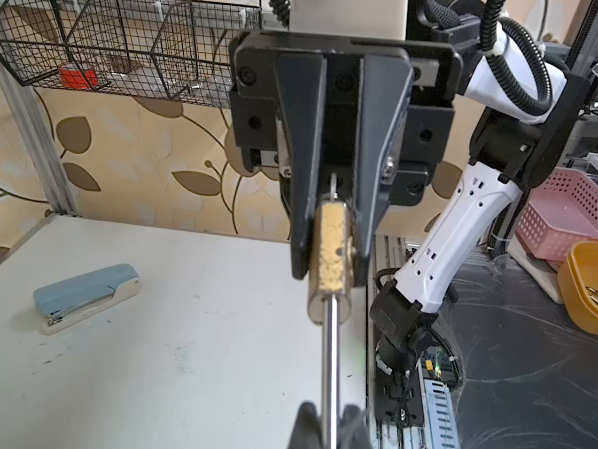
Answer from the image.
Q: Set the gripper width for the pale blue stapler at 86,294: how wide is it? (Unit: m) Roughly is fine. Just the number.
A: 0.07
Q: Which would the camera see as farther away: the thin steel shackle at 330,347 or the pale blue stapler at 86,294?
A: pale blue stapler
